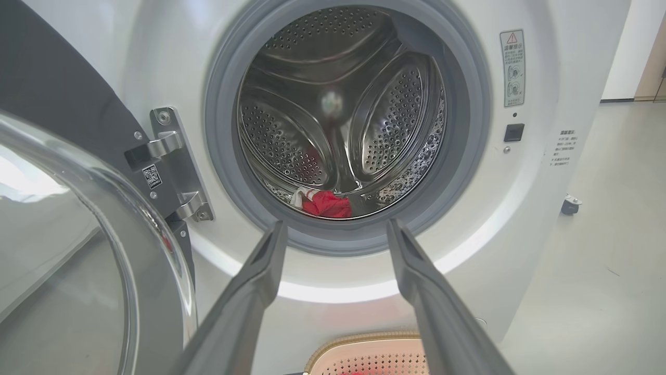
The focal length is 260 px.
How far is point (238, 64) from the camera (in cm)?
23.9
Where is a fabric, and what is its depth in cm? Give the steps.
Position in the image: (327, 206)
Edges: (302, 204), (349, 204)
Apparent size = 349 - 302 = 47 px
Real size ≈ 7.4 cm
Depth = focal length · real size / apparent size = 260 · 7.4 / 47 = 40.9 cm
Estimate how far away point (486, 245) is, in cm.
34.3
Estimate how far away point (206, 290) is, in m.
0.339
